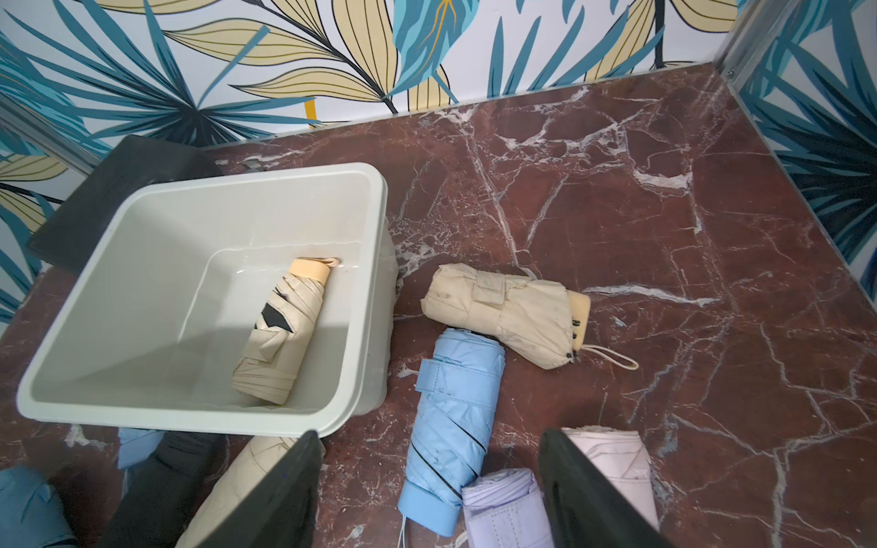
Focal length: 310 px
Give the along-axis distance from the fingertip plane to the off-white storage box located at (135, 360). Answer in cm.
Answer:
18.3 cm
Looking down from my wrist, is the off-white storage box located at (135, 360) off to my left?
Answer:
yep
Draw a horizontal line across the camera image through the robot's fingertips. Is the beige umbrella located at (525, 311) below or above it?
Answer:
above
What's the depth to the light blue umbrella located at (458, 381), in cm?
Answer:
29.2 cm
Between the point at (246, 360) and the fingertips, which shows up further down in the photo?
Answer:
the fingertips
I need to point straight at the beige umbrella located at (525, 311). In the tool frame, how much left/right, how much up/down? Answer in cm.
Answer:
8.8 cm right and 7.6 cm down
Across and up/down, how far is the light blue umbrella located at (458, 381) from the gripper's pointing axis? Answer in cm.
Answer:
2.4 cm right and 13.1 cm down
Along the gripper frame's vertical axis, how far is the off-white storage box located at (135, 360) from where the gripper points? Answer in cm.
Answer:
13.5 cm down
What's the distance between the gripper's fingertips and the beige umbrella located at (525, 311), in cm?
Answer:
21.8 cm
